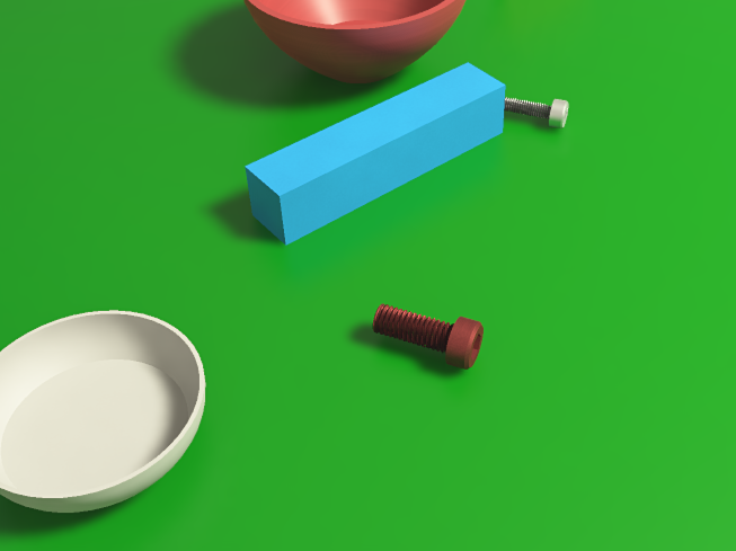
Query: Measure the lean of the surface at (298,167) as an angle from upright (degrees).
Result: 90 deg
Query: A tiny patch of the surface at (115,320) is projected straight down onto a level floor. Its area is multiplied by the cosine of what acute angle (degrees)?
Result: 84 deg
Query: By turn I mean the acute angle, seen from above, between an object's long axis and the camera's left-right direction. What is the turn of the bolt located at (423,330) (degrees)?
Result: 24 deg
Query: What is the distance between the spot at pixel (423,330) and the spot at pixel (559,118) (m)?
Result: 0.132 m
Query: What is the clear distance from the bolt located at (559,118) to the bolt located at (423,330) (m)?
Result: 0.121 m
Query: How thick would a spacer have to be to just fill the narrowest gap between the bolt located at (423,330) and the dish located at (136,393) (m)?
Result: 0.055 m
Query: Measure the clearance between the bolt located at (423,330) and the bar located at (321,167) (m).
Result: 0.054 m
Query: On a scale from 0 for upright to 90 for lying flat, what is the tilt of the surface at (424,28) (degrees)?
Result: 13 deg
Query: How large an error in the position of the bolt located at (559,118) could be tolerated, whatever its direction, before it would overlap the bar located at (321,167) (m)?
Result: 0.005 m
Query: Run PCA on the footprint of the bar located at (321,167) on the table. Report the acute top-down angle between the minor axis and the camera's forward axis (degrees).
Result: 38 deg
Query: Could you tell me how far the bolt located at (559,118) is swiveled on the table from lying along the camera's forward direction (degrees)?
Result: 67 deg
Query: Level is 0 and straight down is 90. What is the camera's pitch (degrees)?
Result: 44 deg
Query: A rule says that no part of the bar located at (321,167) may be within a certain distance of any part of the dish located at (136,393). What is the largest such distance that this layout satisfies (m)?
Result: 0.063 m
